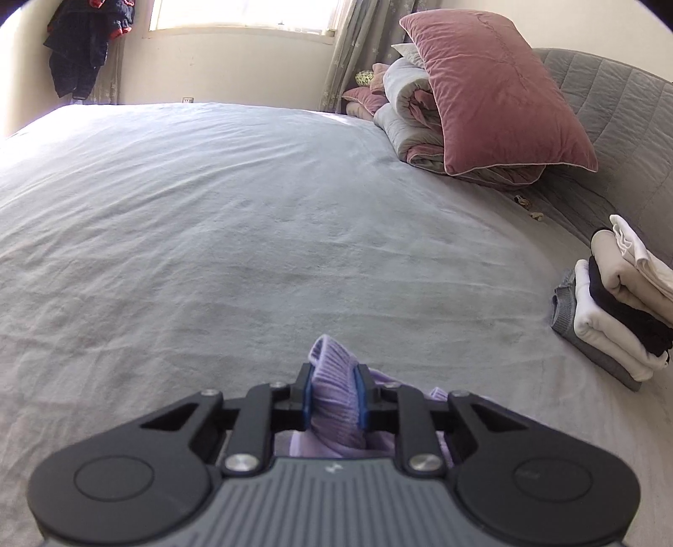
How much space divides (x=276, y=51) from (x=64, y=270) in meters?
2.236

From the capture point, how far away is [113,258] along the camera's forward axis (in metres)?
0.276

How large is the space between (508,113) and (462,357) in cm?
59.7

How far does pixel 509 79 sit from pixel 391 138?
0.426m

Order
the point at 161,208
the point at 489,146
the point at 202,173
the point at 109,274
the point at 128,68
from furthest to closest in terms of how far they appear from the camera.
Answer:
the point at 128,68 → the point at 489,146 → the point at 202,173 → the point at 161,208 → the point at 109,274

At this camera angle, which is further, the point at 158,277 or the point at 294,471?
the point at 158,277

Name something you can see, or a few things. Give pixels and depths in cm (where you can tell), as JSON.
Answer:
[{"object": "pink pillow", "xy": [500, 93], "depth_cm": 53.5}, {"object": "grey bedsheet", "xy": [252, 236], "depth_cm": 35.8}, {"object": "garment", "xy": [334, 400]}]

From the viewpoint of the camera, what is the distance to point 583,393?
27.6 centimetres

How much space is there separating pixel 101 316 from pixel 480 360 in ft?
1.185

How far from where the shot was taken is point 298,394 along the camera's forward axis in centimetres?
10.5

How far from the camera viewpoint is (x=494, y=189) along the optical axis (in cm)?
80.9

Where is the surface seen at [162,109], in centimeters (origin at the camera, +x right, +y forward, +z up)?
(-62.7, 87.7, 68.5)

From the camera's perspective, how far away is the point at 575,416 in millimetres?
246

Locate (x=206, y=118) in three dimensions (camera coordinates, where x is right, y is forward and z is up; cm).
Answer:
(-39.7, 80.6, 55.5)

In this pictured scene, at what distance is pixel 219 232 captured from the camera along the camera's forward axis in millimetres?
351

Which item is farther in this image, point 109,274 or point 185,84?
point 185,84

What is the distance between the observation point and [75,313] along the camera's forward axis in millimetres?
213

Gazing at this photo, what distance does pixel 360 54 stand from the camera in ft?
5.514
